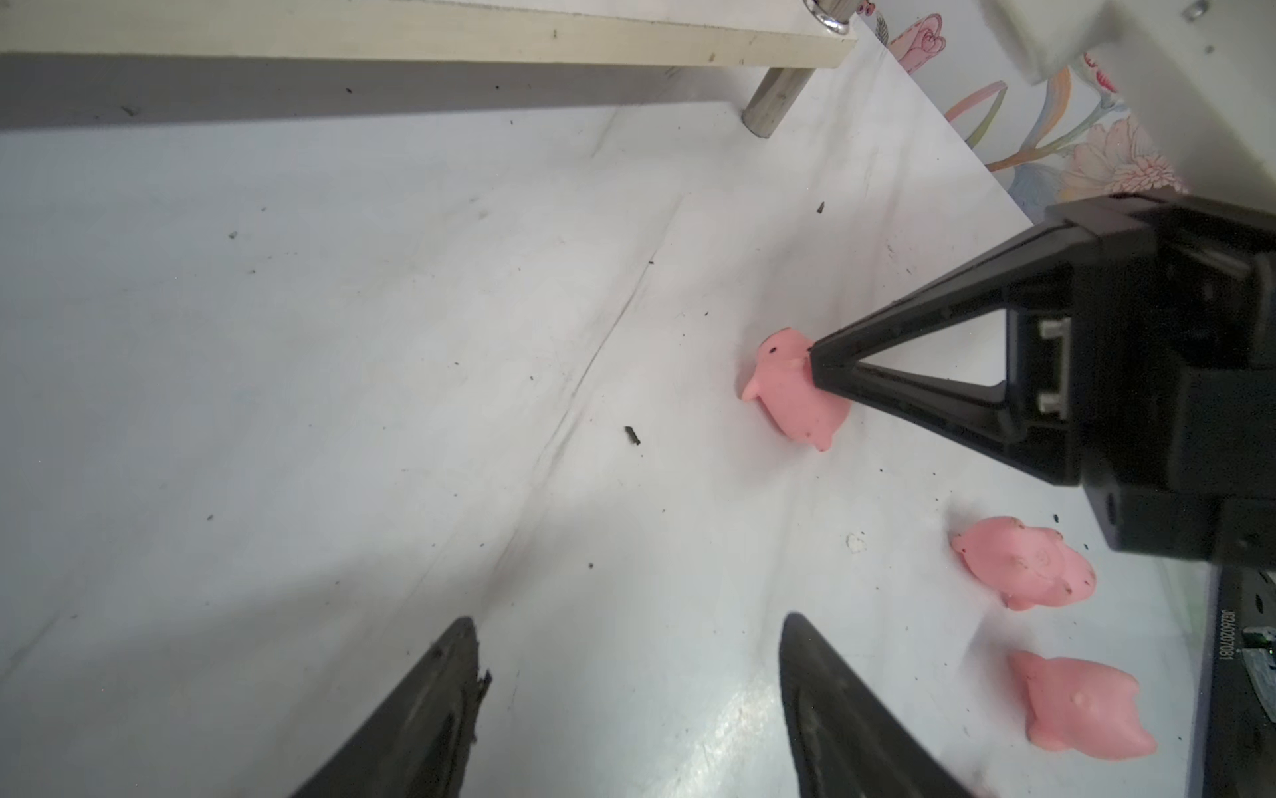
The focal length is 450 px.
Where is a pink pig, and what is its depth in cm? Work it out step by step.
Pixel: (808, 413)
Opposite edges: (757, 353), (842, 423)
Apparent span = √((842 − 757)² + (423 − 353)²) = 110 px
Real span ≈ 4.4 cm
Depth = focal length × real span / apparent span = 450 × 4.4 / 110 = 18.0 cm
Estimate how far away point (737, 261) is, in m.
0.235
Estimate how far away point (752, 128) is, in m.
0.295
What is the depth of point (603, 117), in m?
0.239
